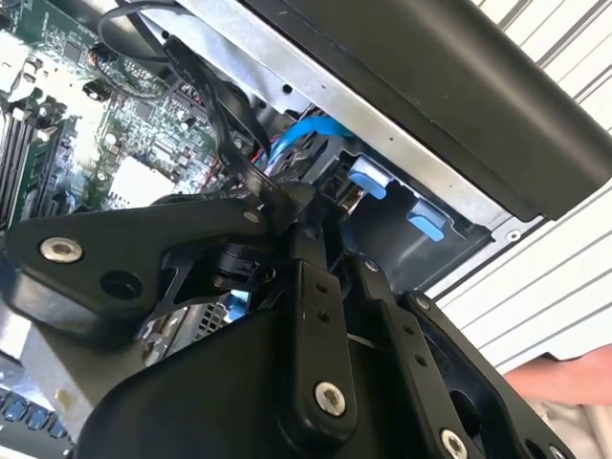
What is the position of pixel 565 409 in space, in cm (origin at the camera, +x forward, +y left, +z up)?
(65.1, -45.4, -31.6)

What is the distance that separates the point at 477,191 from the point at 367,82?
56mm

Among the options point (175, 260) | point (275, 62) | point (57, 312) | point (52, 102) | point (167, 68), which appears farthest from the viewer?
point (52, 102)

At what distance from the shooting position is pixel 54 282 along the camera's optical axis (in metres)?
0.063

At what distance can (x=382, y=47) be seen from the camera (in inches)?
4.37

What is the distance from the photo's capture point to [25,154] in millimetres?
295

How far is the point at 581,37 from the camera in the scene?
9.40 inches

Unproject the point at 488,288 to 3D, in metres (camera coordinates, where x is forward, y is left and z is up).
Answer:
(0.365, -0.178, -0.059)

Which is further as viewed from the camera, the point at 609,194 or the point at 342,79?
the point at 609,194

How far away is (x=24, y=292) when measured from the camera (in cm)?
6.3

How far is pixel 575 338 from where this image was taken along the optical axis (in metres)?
0.395

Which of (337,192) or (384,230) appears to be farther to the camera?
(384,230)

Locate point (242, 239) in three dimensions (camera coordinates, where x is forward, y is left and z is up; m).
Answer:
(0.104, 0.017, -0.003)

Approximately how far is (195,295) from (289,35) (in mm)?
81

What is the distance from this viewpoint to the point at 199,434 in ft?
0.188

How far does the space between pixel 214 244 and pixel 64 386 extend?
0.045 m

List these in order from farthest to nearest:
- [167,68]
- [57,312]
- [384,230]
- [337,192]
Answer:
[167,68]
[384,230]
[337,192]
[57,312]

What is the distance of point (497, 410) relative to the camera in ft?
0.286

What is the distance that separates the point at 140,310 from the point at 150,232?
0.075 feet

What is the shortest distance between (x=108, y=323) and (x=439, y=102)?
108 millimetres

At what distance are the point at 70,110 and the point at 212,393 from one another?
31.2 centimetres

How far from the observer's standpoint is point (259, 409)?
0.216ft

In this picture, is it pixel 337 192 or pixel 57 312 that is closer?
pixel 57 312
